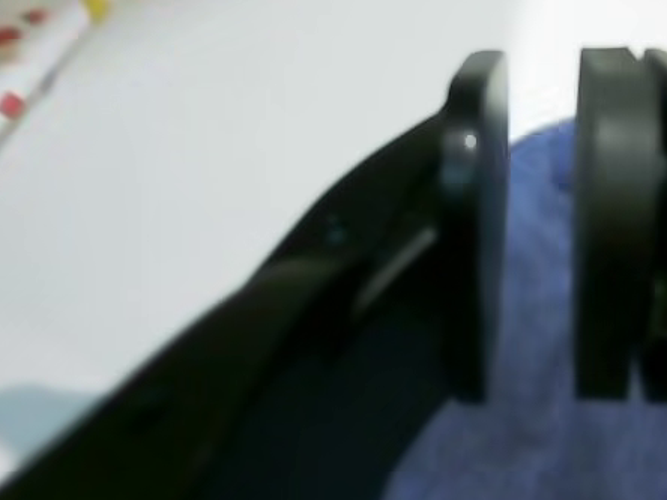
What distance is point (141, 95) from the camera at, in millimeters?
roughly 276 mm
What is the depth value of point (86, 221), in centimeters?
roughly 25.3 cm
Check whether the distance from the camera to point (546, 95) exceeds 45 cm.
no
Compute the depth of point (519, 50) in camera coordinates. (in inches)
roughly 12.6 in
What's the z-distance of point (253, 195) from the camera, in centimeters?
roughly 26.6 cm
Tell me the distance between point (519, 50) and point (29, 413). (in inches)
roughly 8.1 in
